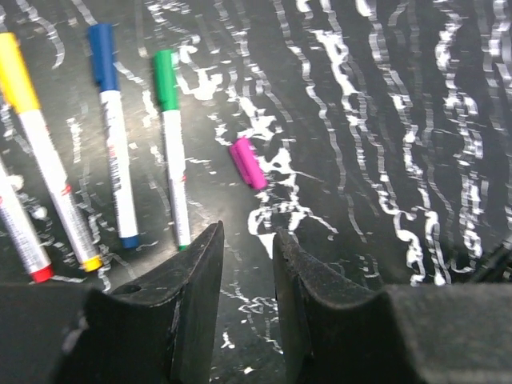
**Which side of the green cap near (164, 70) needs a block so the purple cap near (244, 158) can't slide sideways into it, right or left, from the camera's view?**
right

**With scissors working up from the picture's bottom, which of the purple cap near (244, 158) or the green cap near (164, 70) do they reach first?**
the purple cap

**If a cursor that belongs on the green cap near (164, 70) sat on the purple cap near (244, 158) instead, which way would it be off, left or right?**
right

